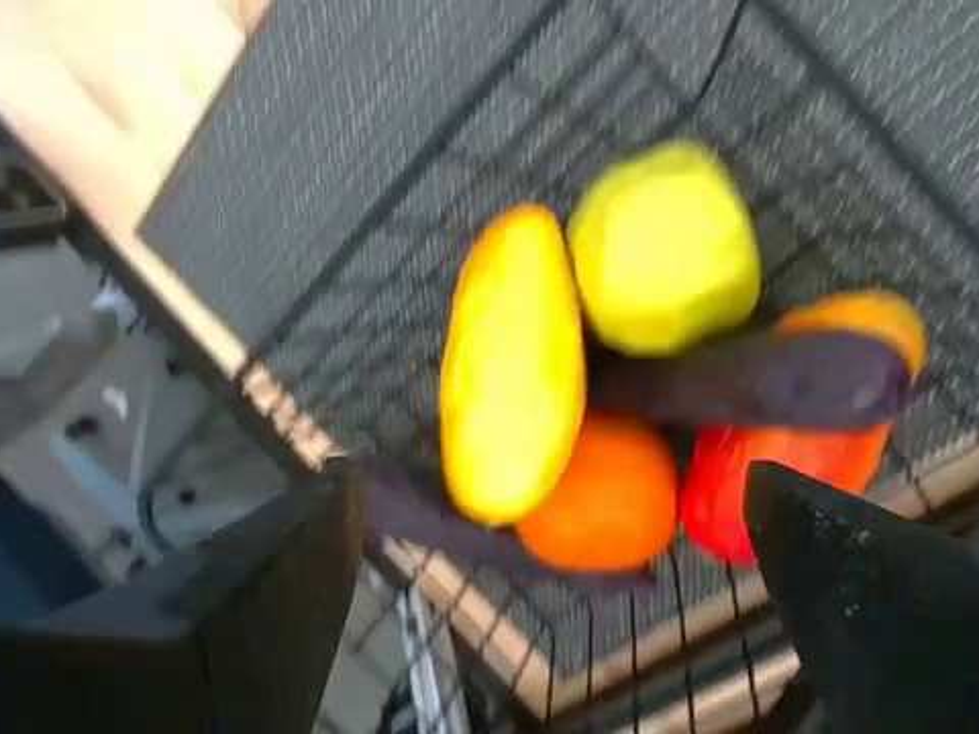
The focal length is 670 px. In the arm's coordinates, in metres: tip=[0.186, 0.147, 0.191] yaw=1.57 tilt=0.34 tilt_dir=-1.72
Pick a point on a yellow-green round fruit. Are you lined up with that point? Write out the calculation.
Yellow-green round fruit: at (663, 245)
Where the gripper would land: (659, 311)
Error right in the image: about 0.000 m
Error up in the image: about 0.023 m
Image right, in the arm's axes = (cos(yaw), sin(yaw)) = (cos(1.57), sin(1.57)) = (0.001, 1.000)
Image up, in the arm's axes = (-sin(yaw), cos(yaw)) = (-1.000, 0.001)
Move = error right * image right + error up * image up = 0.000 * (0.001, 1.000) + 0.023 * (-1.000, 0.001) = (-0.023, 0.000) m
New position = tip + move = (0.186, 0.147) + (-0.023, 0.000) = (0.163, 0.147) m
Distance to move = sqrt((-0.023)^2 + 0.000^2) = 0.023 m
Lined up (within 0.02 m)? 0.023 >= 0.02, so no
